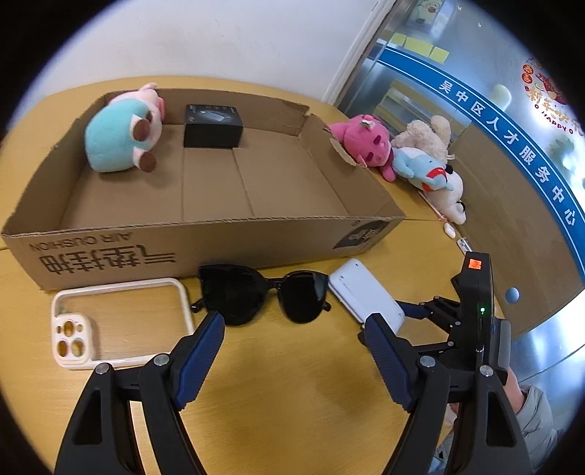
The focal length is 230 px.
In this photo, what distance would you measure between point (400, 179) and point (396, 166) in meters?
0.114

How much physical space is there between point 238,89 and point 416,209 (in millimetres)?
694

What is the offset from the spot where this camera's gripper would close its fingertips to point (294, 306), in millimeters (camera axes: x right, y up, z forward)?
(0, -18, 84)

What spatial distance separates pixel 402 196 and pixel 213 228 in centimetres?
53.1

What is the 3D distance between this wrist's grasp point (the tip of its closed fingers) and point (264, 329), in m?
0.088

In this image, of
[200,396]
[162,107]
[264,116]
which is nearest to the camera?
[200,396]

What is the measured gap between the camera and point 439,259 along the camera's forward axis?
0.427 m

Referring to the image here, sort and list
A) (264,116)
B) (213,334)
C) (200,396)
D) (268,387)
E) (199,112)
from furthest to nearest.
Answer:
(264,116)
(199,112)
(268,387)
(200,396)
(213,334)

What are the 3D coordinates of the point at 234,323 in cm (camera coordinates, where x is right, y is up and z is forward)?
(-5.3, -6.3, 18.9)

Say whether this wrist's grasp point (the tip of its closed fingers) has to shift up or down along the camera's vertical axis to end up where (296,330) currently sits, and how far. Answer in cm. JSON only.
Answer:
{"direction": "down", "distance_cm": 4.4}

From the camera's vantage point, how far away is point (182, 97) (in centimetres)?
30.1

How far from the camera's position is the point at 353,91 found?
34.05 inches

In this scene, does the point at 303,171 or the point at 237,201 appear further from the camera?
the point at 303,171

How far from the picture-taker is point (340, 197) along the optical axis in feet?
1.224

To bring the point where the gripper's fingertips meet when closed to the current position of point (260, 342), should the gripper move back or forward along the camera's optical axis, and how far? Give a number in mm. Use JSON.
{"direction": "forward", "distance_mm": 65}

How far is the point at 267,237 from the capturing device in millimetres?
185

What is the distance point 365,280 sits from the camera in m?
0.257

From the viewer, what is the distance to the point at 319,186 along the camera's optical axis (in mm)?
375

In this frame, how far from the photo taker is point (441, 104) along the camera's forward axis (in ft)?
1.825

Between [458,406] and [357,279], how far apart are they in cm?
21.1

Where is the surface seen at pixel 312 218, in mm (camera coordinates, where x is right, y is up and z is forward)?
(15, 28, 183)

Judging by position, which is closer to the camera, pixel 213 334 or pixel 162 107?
pixel 213 334

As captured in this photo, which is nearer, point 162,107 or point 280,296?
point 280,296

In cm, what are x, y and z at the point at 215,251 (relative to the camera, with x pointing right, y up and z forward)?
(-6.4, 0.0, 17.7)

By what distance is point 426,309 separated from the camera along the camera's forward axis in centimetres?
23.8

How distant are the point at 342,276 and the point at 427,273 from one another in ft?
0.778

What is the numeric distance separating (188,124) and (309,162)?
0.789ft
